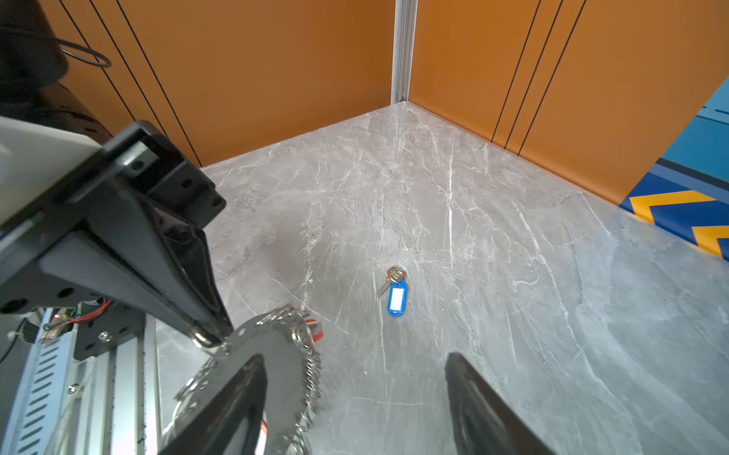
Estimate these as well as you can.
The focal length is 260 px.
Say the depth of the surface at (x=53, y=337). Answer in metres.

The surface at (x=53, y=337) sits about 0.320 metres away.

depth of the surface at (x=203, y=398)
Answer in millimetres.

Somewhere near 129 millimetres.

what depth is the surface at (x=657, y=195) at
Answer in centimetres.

It's about 42.8 centimetres away.

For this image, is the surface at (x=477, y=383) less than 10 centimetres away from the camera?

Yes.

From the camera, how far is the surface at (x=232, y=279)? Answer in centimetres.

37.5 centimetres or so.

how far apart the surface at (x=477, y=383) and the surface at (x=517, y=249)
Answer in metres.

Somewhere around 0.381 metres.

